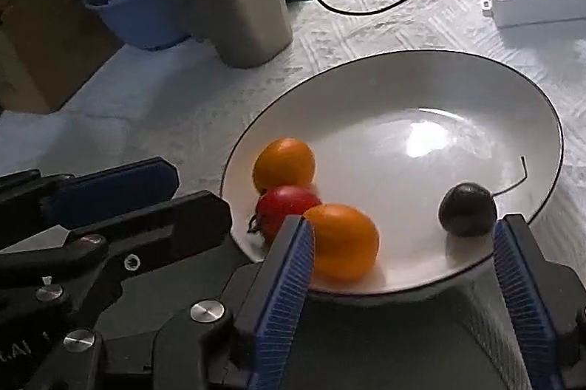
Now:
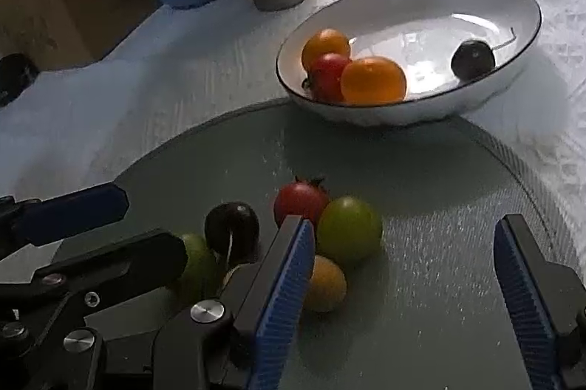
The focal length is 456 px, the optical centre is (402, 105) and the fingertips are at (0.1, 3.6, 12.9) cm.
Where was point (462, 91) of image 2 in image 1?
[450, 281]
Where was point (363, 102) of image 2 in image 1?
[326, 272]
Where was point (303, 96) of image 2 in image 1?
[251, 242]
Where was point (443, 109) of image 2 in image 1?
[427, 294]
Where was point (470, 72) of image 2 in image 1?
[463, 230]
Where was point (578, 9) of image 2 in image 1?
out of view
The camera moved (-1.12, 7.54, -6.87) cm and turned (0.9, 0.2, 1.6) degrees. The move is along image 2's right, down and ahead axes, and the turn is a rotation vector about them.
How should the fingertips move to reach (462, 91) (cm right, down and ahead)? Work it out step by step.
In image 1: (450, 281)
Lens distortion: small
Corrected for the turn = (450, 281) rotated by (-0.9, -0.2, -1.6) degrees = (454, 288)
Parallax in y = 288 - 91 = 197 px
Pixels from centre = 288 - 105 = 183 px
Depth = (focal length * move down - pixels from centre * move ahead) / parallax = (456 * 7.54 - 183 * (-6.87)) / 197 = (3438.24 - (-1257.21)) / 197 = 4695.45 / 197 = 23.8 cm
Right of the camera = (x - centre x) * depth / focal length = (462 - 402) * 23.8 / 456 = 3.1 cm
Down from the camera = (y - centre y) * depth / focal length = (91 - 105) * 23.8 / 456 = -0.7 cm
From the fingertips = (right, down, depth) - fingertips = (3.1, -0.7, 23.8) - (0.1, 3.6, 12.9) = (3.0, -4.3, 10.9) cm
Between the fingers? no
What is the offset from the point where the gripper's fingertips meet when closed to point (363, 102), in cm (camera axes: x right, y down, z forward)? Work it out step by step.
In image 1: (326, 272)
Lens distortion: small
Corrected for the turn = (326, 272) rotated by (-0.9, -0.2, -1.6) degrees = (329, 282)
Parallax in y = 282 - 102 = 180 px
Pixels from centre = 282 - 105 = 177 px
Depth = (focal length * move down - pixels from centre * move ahead) / parallax = (456 * 7.54 - 177 * (-6.87)) / 180 = (3438.24 - (-1215.99)) / 180 = 4654.23 / 180 = 25.9 cm
Right of the camera = (x - centre x) * depth / focal length = (363 - 402) * 25.9 / 456 = -2.2 cm
Down from the camera = (y - centre y) * depth / focal length = (102 - 105) * 25.9 / 456 = -0.2 cm
From the fingertips = (right, down, depth) - fingertips = (-2.2, -0.2, 25.9) - (0.1, 3.6, 12.9) = (-2.3, -3.8, 13.0) cm
Between the fingers? no
